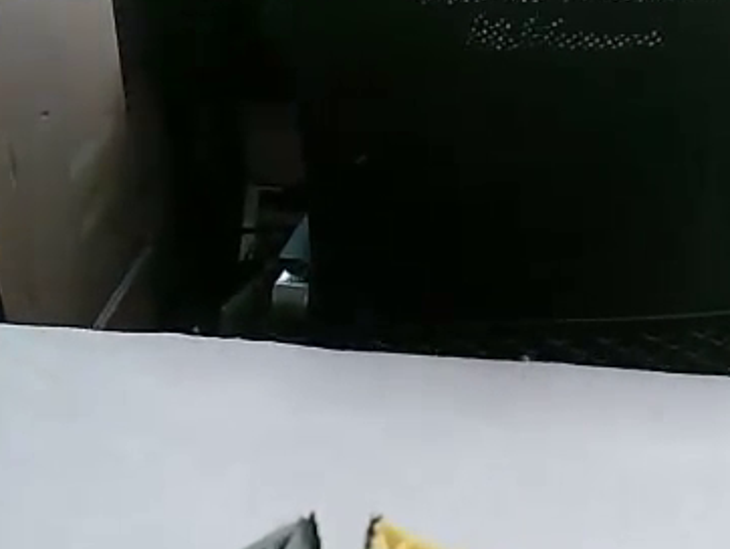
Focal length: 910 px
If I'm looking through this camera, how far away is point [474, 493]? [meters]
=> 0.307
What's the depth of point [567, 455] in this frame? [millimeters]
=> 325
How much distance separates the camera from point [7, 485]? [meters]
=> 0.293
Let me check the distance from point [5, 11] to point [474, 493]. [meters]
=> 0.725
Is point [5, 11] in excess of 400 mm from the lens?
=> yes
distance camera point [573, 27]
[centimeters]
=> 45.5
